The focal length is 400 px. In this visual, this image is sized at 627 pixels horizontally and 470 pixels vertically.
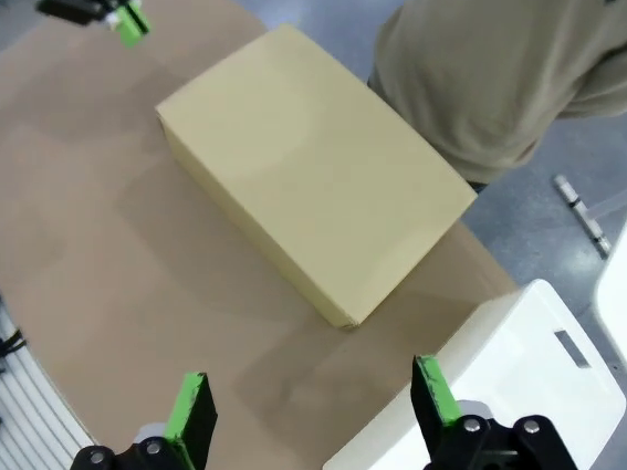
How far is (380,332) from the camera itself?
0.514 meters

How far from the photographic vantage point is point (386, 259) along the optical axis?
0.411 metres

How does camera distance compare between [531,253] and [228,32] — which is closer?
[228,32]

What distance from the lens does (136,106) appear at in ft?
1.828

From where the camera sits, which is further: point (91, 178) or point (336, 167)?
point (91, 178)

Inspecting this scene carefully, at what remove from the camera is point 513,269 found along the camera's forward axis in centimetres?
154.5

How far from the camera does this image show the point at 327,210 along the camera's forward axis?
0.419 meters

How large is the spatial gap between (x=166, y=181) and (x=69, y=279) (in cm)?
19.5

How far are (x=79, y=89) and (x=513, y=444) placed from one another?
0.709 m

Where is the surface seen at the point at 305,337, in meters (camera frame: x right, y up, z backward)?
(-0.010, -0.131, -0.501)

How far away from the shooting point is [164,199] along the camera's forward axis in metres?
0.526

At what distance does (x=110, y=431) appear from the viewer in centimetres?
43.7

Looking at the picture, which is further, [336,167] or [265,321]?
[265,321]

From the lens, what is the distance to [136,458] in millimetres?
86

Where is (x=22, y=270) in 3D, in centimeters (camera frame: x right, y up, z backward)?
(-42.1, -4.9, -47.3)

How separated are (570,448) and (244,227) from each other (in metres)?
0.538

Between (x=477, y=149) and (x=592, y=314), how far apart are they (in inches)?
56.56
